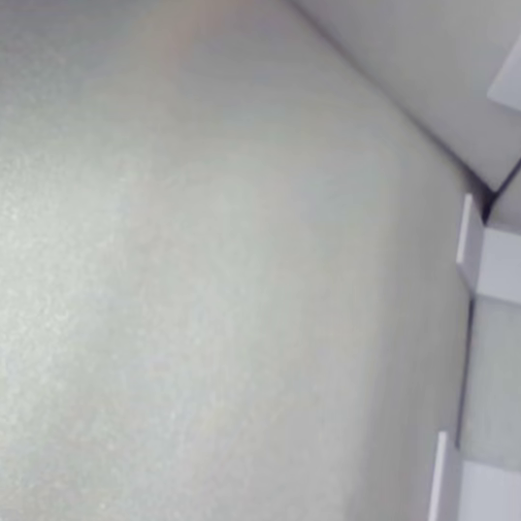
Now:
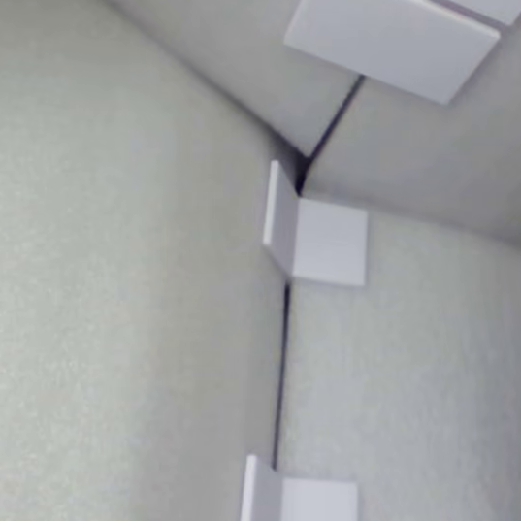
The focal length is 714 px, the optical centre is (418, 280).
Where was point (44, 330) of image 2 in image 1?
[305, 310]
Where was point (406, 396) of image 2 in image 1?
out of view
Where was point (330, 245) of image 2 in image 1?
[509, 269]
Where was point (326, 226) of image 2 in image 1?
[507, 252]
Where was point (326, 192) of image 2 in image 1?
[508, 223]
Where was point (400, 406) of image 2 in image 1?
out of view
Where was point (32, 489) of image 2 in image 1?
[293, 425]
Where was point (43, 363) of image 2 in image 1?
[303, 334]
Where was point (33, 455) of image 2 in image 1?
[295, 400]
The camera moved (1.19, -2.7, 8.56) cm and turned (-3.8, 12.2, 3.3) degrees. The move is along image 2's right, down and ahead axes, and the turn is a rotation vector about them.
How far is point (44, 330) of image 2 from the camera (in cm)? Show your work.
Match in image 1: (305, 310)
Lens distortion: too large to triangulate
Depth: about 34.2 cm
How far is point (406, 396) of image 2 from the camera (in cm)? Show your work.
Match in image 1: out of view, so can't triangulate
Depth: about 55.0 cm
